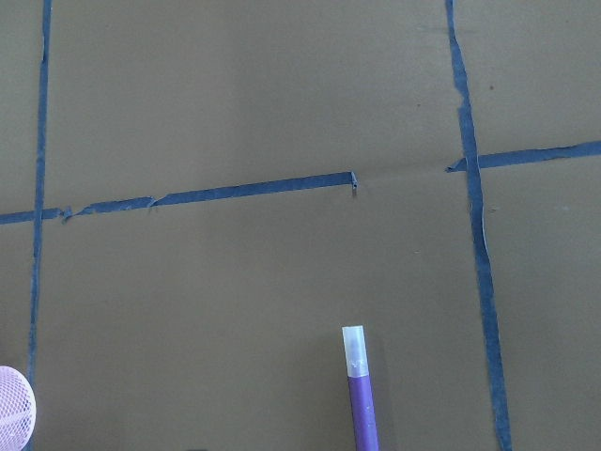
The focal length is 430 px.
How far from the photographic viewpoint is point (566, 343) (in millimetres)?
297

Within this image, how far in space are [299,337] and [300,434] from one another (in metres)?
0.072

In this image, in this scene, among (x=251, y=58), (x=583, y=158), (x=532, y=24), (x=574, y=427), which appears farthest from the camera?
(x=251, y=58)

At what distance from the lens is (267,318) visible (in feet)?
1.152

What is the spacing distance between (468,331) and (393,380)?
2.55 inches

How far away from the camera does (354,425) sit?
312mm

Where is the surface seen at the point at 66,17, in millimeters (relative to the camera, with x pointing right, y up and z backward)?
(-246, 216, -451)

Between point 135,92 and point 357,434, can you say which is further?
point 135,92

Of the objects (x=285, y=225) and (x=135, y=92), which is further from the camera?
(x=135, y=92)

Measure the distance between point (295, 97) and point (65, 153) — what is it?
0.772 feet

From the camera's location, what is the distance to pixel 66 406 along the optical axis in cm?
38.3

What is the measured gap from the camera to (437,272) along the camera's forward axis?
325 millimetres

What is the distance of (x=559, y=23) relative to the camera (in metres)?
0.330

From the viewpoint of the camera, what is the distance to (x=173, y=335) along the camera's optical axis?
0.369 metres

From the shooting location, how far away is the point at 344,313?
33.7cm

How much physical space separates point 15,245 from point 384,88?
0.378 metres

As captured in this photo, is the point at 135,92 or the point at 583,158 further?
the point at 135,92

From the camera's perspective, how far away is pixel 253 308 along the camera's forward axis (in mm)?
355

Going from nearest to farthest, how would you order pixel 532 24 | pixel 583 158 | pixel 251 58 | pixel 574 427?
1. pixel 574 427
2. pixel 583 158
3. pixel 532 24
4. pixel 251 58

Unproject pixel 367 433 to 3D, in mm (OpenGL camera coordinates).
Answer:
(47, -148, -306)

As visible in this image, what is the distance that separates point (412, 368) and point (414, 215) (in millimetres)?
114

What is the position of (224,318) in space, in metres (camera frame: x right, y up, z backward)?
(-0.064, -0.079, -0.360)

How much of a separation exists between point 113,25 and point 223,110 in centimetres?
16.0
